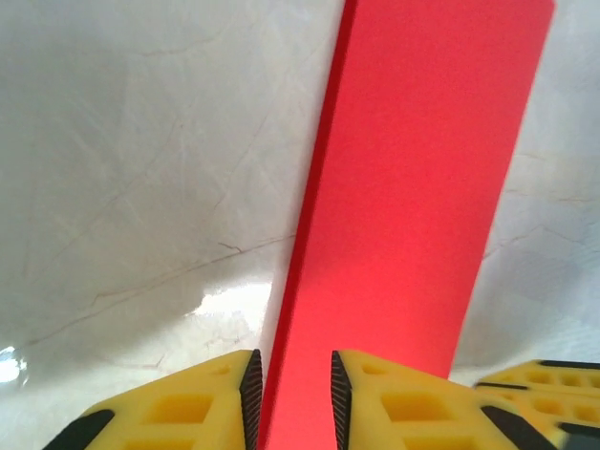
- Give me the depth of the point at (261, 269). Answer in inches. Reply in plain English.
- From the viewpoint of this photo, the point at (261, 269) is 4.4in away.
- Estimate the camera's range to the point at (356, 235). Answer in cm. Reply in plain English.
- The estimated depth of the point at (356, 235) from the camera is 12.6cm.
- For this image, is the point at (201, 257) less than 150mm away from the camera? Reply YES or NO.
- YES
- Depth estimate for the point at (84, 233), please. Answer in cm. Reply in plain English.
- The point at (84, 233) has a depth from the camera of 8.4cm.
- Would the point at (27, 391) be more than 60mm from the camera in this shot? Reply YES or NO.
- YES
